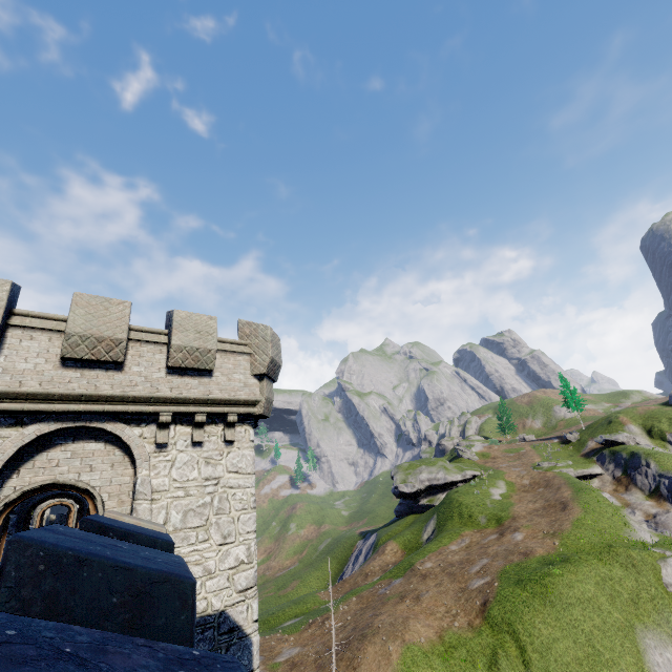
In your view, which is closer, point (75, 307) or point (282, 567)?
point (75, 307)

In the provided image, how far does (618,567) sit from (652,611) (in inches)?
93.2

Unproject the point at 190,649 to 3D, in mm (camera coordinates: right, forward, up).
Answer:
(-545, 1259, -1174)

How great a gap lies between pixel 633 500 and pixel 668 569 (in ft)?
59.1

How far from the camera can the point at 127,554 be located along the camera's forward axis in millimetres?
2830

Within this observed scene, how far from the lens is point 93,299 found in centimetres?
925

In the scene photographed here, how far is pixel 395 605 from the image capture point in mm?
25859

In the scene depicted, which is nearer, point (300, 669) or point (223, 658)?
point (223, 658)

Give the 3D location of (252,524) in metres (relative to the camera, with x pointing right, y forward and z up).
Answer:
(-2.61, 10.49, -5.89)

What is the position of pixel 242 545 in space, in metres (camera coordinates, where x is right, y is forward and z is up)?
(-2.81, 10.05, -6.26)

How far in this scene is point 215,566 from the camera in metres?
9.45

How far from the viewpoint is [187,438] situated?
1026 cm

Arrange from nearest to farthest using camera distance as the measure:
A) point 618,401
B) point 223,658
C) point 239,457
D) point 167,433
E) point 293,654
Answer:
point 223,658 < point 167,433 < point 239,457 < point 293,654 < point 618,401

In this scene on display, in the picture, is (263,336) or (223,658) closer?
(223,658)

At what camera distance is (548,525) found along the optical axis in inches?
1206

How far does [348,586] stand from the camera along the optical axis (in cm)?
3806

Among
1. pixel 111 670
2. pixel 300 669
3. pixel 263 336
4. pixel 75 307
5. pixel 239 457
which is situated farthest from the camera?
pixel 300 669

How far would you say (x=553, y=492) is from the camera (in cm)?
3725

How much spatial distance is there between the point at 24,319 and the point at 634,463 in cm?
5658

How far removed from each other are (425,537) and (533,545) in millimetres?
15031

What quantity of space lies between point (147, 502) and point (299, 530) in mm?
80452

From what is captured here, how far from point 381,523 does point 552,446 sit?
35.8 meters

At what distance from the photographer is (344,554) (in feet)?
196
